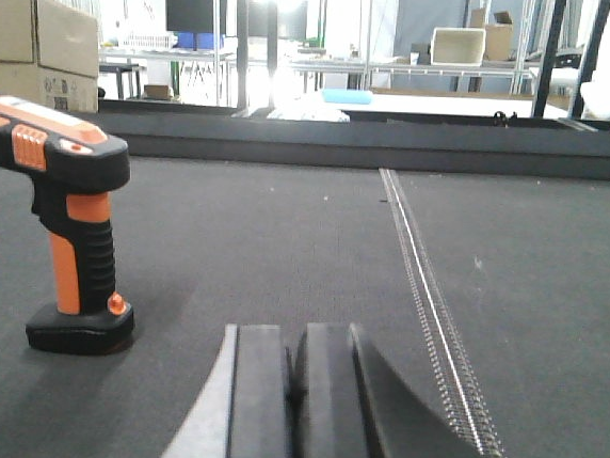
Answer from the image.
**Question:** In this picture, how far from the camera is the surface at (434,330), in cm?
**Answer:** 45.5 cm

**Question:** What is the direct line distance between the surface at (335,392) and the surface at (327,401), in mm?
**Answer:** 3 mm

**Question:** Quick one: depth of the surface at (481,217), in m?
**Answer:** 0.743 m

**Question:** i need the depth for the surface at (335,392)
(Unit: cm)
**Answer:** 9.3 cm

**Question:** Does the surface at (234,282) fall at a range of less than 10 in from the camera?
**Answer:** no

